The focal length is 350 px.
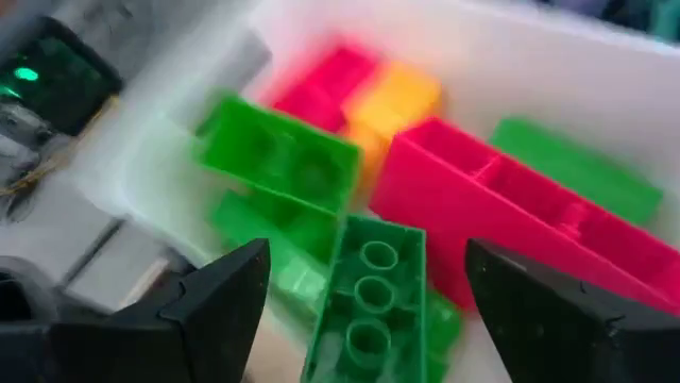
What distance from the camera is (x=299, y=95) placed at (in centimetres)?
17.8

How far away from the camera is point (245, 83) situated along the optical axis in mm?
185

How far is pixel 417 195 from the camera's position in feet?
0.39

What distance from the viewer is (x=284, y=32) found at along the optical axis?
0.18 metres

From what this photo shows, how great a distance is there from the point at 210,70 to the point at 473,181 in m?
0.14

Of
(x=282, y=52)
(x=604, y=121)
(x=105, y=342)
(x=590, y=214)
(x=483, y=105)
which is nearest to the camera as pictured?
(x=105, y=342)

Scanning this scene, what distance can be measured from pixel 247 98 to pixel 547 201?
0.15m

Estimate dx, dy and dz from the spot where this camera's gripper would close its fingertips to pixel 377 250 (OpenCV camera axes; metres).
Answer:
(0.001, -0.001, 0.000)

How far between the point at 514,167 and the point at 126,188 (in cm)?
15.1

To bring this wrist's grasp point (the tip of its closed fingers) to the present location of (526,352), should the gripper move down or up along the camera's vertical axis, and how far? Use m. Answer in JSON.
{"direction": "down", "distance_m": 0.017}

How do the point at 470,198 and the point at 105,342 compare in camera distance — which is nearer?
the point at 105,342

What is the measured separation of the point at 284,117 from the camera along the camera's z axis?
0.15 meters

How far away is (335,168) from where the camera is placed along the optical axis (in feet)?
0.47

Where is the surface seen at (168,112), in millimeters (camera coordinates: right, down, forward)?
(-82, -39, 161)

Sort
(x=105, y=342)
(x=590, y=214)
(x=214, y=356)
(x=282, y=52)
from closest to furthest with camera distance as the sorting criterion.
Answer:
1. (x=105, y=342)
2. (x=214, y=356)
3. (x=590, y=214)
4. (x=282, y=52)

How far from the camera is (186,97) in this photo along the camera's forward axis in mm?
166

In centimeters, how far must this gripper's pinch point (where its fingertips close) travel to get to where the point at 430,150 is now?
4.3

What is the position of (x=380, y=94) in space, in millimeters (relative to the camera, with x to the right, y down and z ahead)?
(19, -49, 167)

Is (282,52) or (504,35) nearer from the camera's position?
(504,35)

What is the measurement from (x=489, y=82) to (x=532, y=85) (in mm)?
17

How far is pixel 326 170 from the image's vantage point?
5.65 inches

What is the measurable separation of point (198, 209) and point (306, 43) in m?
0.11

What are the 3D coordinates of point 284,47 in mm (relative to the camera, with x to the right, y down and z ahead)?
(-32, -80, 186)

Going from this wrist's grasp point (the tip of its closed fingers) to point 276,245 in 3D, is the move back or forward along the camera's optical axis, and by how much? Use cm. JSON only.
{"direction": "forward", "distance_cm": 2.9}

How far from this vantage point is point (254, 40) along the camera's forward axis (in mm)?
179
